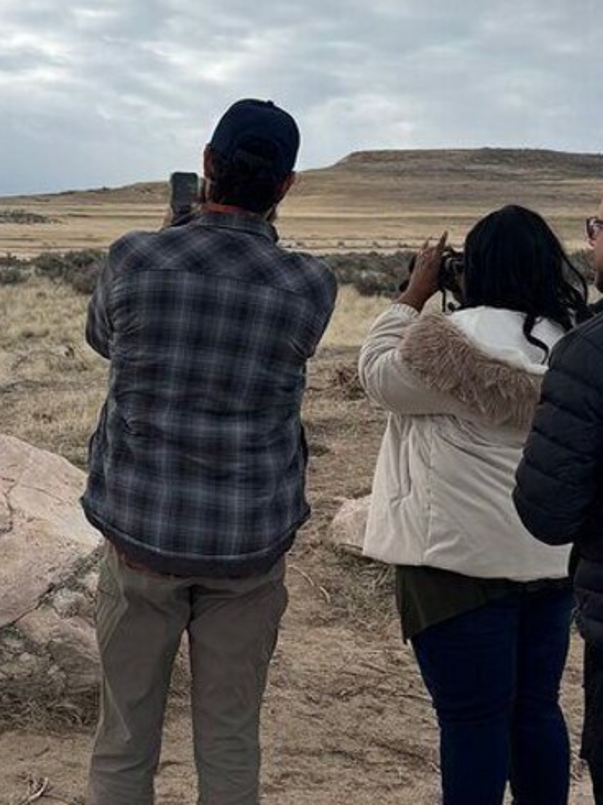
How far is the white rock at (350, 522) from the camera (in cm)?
594.3
